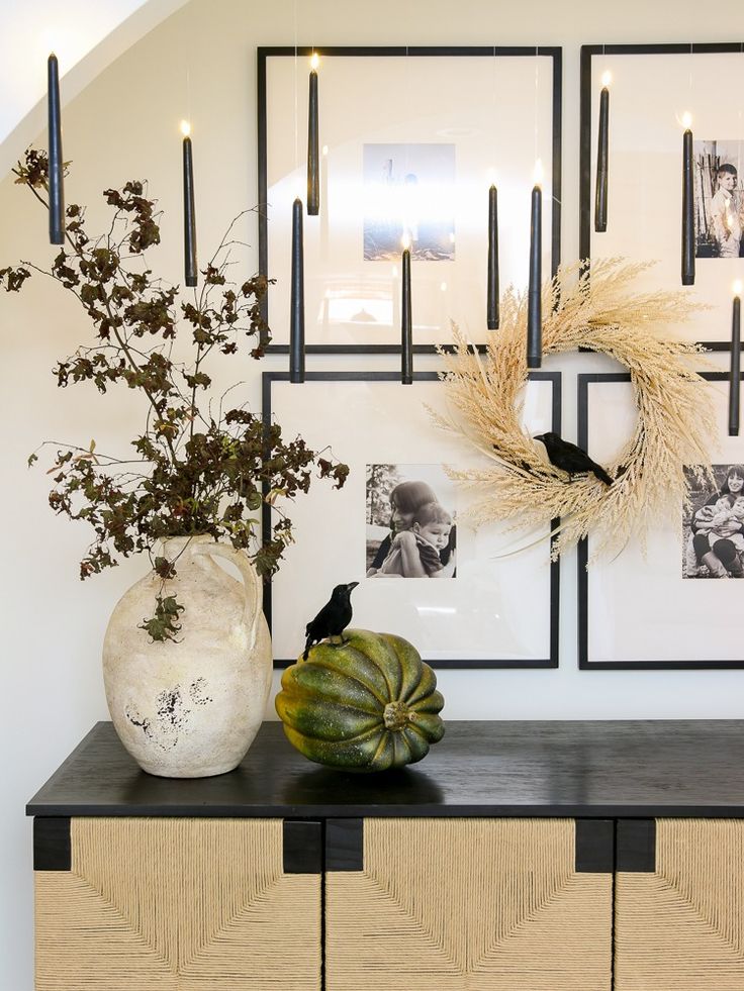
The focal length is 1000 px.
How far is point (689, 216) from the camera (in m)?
1.369
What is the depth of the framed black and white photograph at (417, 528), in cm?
197.3
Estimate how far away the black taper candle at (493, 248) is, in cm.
145.3
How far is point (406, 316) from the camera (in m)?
1.605
